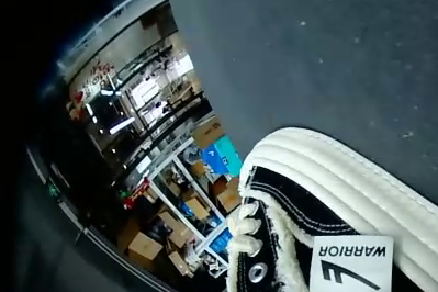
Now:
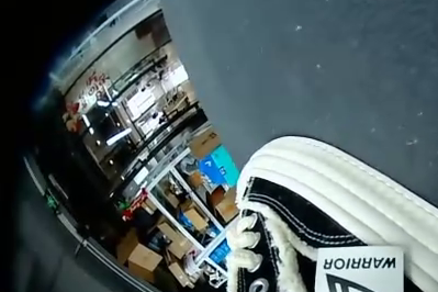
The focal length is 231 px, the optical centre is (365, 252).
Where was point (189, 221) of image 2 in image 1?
[190, 210]
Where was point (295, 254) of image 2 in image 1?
[294, 240]
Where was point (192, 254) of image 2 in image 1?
[193, 243]
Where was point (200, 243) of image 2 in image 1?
[201, 232]
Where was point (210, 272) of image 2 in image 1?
[209, 262]
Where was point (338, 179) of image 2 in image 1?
[336, 171]
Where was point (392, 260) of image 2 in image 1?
[382, 249]
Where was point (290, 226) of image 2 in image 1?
[289, 214]
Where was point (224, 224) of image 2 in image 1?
[225, 214]
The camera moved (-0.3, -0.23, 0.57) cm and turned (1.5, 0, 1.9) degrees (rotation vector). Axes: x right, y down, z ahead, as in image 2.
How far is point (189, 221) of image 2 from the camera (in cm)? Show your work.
Same point in image 1: (190, 210)
Lens distortion: too large to triangulate
Estimated depth ≈ 210.0 cm
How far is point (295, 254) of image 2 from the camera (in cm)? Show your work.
Same point in image 1: (294, 240)
Lens distortion: small
Without the rotation = (294, 240) rotated by (-1.5, 0, -1.9) degrees = (294, 248)
Parallax in y = 248 - 254 = -6 px, too small to triangulate
Estimated depth ≈ 10.7 cm
